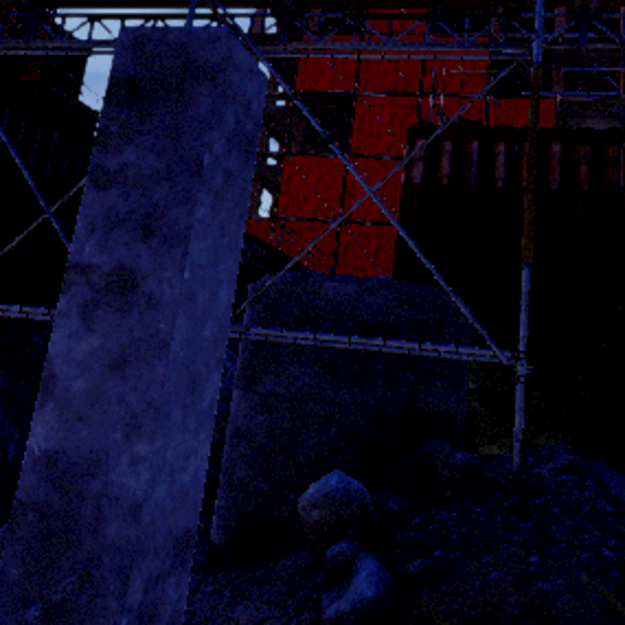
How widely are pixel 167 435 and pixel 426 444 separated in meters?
6.03

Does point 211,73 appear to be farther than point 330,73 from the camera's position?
No

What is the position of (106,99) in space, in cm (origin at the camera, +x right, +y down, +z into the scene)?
(-104, -109, 356)

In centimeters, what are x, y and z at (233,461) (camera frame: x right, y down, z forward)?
(-98, 188, 995)

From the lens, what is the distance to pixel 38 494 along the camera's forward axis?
3394 mm

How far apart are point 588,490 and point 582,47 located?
17.0ft

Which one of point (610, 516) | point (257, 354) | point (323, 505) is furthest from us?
point (257, 354)

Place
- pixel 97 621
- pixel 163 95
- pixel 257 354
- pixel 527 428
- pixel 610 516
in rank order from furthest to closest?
pixel 527 428 → pixel 257 354 → pixel 610 516 → pixel 163 95 → pixel 97 621

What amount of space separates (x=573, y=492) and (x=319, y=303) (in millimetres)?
4099

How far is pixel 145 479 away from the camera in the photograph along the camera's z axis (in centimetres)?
326

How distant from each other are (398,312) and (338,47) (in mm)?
3625

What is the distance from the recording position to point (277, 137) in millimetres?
50394

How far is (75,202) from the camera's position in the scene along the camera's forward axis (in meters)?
16.8

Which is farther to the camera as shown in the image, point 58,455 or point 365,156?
point 365,156

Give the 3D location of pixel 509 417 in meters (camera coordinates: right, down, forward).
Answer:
(3.03, 1.54, 10.80)

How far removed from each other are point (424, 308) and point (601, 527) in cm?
437

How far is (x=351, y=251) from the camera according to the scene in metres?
39.9

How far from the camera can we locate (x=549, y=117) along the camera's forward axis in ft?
123

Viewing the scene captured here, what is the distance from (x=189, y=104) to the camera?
3425mm

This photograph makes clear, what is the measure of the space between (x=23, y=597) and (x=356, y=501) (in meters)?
3.55

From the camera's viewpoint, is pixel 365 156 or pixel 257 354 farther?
pixel 365 156

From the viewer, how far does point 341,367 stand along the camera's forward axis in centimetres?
918

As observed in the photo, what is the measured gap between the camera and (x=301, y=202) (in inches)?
1620
